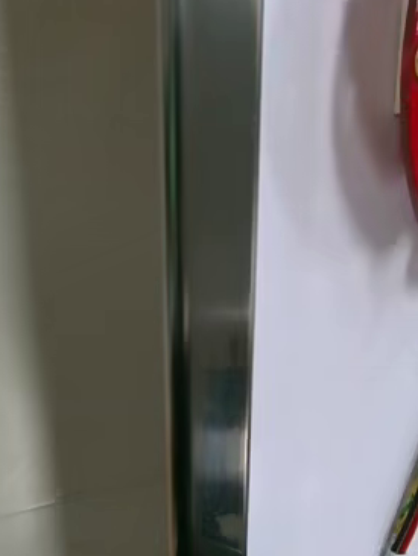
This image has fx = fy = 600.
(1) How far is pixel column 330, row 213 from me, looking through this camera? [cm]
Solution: 14.7cm
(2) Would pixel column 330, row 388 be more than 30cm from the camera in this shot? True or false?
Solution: False
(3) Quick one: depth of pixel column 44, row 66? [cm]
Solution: 11.0cm
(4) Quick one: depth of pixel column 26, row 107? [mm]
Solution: 111mm
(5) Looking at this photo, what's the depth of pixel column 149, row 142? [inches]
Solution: 4.8in
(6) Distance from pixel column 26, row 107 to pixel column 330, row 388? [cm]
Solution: 10.6cm
